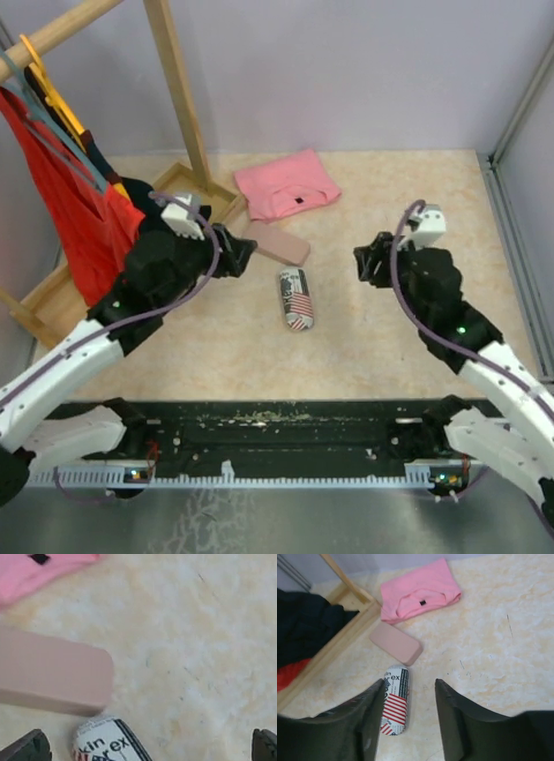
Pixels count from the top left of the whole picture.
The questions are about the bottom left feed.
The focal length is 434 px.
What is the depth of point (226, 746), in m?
0.489
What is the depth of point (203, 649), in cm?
54.4
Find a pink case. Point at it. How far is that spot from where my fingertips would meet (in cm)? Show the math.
Where the fingertips would meet: at (151, 741), depth ≈ 14.9 cm
Pink case: at (25, 667), depth ≈ 40.8 cm
Forward = object depth − fingertip depth = 40.8 − 14.9 = 25.9 cm
Right of the fingertips ≈ -11.7 cm
Down from the fingertips ≈ -3.6 cm
Total distance = √(forward² + right² + down²) = √(25.9² + (-11.7)² + (-3.6)²) = 28.6 cm
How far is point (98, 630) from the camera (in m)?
0.496
